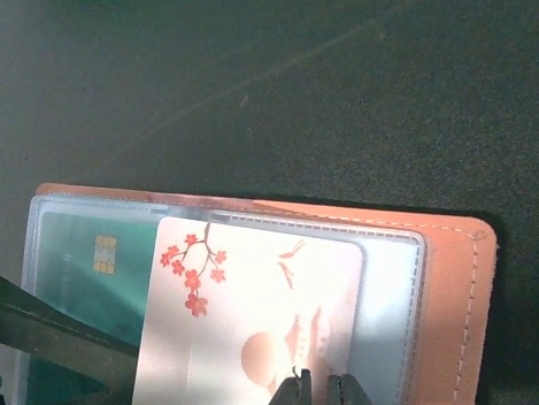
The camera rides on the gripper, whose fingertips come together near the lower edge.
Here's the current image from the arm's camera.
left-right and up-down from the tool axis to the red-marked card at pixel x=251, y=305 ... 0.6 inches left / 0.6 inches up.
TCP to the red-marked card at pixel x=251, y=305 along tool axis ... 0.6 inches.
